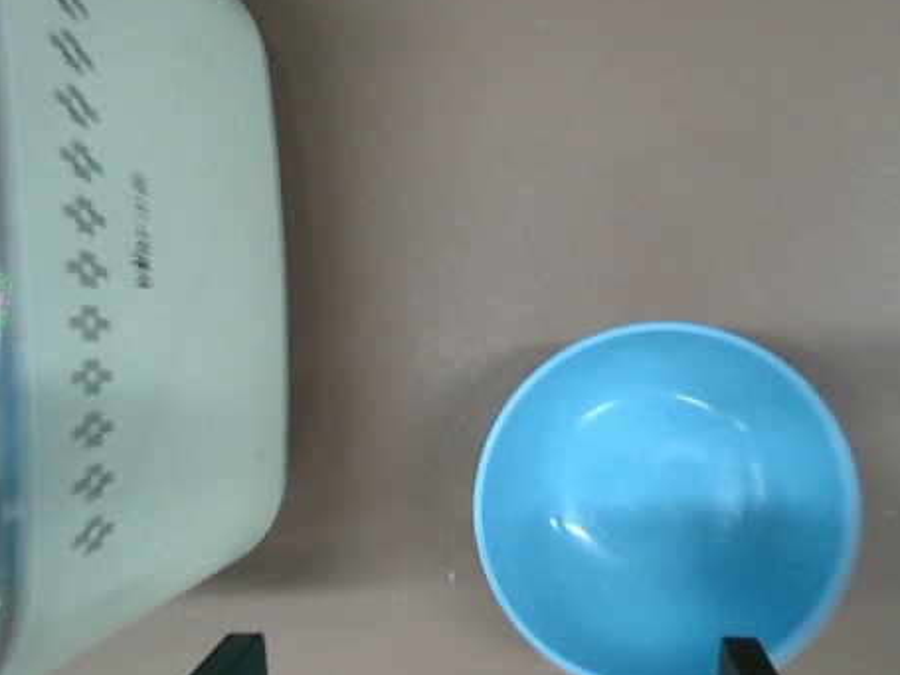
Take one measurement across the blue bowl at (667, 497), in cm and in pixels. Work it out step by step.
Physical size ≈ 13.6 cm
Edges: (491, 587), (840, 431)
Size in the image = sqrt((840 - 491)^2 + (587 - 431)^2) = 382 px
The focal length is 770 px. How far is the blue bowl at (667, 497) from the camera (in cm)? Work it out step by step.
Distance from the camera = focal length * physical size / size in the image = 770 * 13.6 / 382 = 27.4 cm
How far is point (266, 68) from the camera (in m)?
0.282
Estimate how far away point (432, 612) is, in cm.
32.6
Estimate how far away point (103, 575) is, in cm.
19.2
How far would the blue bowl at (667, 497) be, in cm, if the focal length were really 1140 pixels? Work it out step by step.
Distance from the camera = focal length * physical size / size in the image = 1140 * 13.6 / 382 = 40.6 cm
